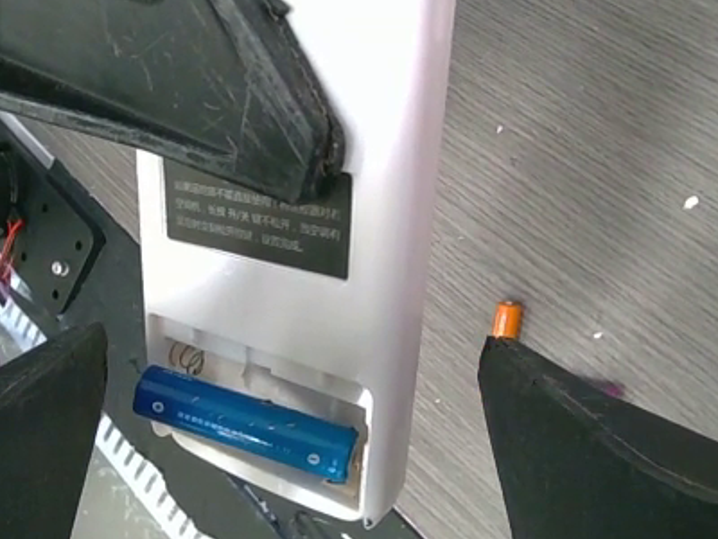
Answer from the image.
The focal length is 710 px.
What distance separates the spot at pixel (250, 105) from the camera? -> 9.7 cm
Report the point-to-point distance between the spot at pixel (250, 105) and the spot at pixel (519, 110). -> 22.2 cm
the depth at the spot at pixel (130, 487)? -> 42.7 cm
How far away from the viewer does the spot at pixel (288, 268) sit? -> 11.3 cm
Kindly provide the distance between the spot at pixel (130, 487) and the spot at pixel (288, 268). -> 36.7 cm
From where the camera sits, does the spot at pixel (458, 401) lie nearer than the spot at pixel (681, 42)? -> no
quick q: the spot at pixel (519, 110) under 40 cm from the cam? -> yes
In this picture, how far from the camera is the spot at pixel (584, 123)? -> 28.7 cm
